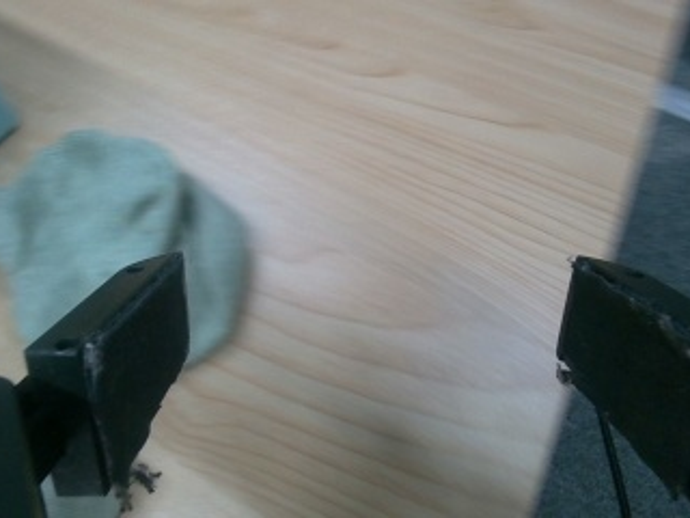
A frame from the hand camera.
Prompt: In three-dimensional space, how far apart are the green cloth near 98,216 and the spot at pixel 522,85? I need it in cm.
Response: 19.0 cm.

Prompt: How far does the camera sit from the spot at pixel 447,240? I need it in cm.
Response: 17.9 cm.

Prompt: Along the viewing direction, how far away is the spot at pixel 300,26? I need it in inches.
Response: 9.0 in.

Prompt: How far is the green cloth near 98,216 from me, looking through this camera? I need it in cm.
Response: 15.9 cm.

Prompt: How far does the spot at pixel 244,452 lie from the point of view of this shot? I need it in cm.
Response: 14.2 cm.

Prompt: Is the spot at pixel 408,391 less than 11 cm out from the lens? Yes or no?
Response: No.

